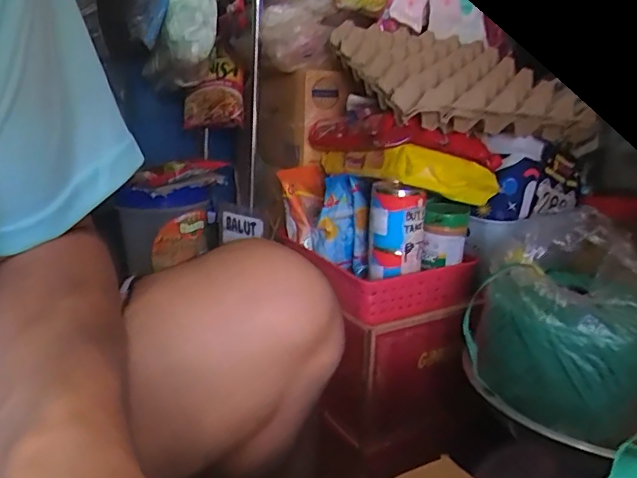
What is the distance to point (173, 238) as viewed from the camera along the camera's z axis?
95.2cm

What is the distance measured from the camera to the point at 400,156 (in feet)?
2.235

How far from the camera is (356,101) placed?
2.525 ft

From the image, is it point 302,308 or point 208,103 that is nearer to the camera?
point 302,308

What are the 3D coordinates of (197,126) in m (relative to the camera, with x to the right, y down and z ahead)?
(-0.244, -0.225, 1.064)

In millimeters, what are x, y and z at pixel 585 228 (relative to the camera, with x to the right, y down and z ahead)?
(368, -14, 732)

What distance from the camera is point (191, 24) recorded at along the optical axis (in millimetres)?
859

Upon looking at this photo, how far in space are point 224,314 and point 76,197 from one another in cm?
12.2

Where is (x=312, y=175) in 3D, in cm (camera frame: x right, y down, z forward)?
(-1.0, -10.9, 90.3)

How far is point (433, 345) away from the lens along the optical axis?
2.434ft

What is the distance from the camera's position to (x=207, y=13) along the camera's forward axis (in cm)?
86.8

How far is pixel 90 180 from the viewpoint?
1.080 feet

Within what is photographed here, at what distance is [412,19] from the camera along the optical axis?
0.892 m

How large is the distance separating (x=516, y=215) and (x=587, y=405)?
0.315m

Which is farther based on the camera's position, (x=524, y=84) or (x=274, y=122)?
(x=274, y=122)

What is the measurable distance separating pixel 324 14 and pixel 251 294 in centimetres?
65.2

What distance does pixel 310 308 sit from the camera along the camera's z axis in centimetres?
38.3

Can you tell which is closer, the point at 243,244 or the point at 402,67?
the point at 243,244

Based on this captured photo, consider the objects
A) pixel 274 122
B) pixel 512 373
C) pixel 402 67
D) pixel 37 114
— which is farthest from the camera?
pixel 274 122

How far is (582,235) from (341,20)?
49.3 centimetres

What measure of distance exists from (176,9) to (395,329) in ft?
1.998

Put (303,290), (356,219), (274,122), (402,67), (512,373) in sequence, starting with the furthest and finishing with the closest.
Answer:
(274,122) → (356,219) → (402,67) → (512,373) → (303,290)

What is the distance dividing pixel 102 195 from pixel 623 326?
508 millimetres
